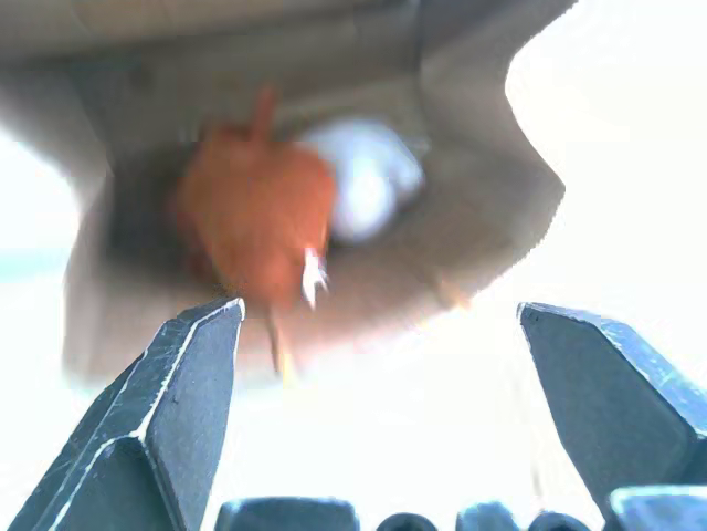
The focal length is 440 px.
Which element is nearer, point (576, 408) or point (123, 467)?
point (123, 467)

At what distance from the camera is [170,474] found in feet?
0.206

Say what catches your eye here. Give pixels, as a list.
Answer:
- paper bag (486, 143)
- reddish-brown toy (254, 216)

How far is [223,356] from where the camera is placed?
8.9 cm

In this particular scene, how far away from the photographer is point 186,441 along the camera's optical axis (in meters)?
0.068

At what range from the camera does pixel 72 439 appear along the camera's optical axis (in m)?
0.058

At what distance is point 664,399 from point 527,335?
1.61 inches

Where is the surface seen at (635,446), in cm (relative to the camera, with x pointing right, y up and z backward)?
(4.6, -2.9, -6.8)

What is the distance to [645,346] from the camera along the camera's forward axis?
7.1cm

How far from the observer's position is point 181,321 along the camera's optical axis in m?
0.081

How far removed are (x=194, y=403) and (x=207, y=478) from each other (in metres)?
0.014

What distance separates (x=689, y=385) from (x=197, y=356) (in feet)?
0.253

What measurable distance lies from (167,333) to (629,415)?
7.8 cm

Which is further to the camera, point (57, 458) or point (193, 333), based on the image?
point (193, 333)

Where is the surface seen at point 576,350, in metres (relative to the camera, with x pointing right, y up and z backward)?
(0.043, -0.016, -0.082)

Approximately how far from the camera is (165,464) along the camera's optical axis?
0.202ft

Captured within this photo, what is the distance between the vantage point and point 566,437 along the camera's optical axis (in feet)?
0.279
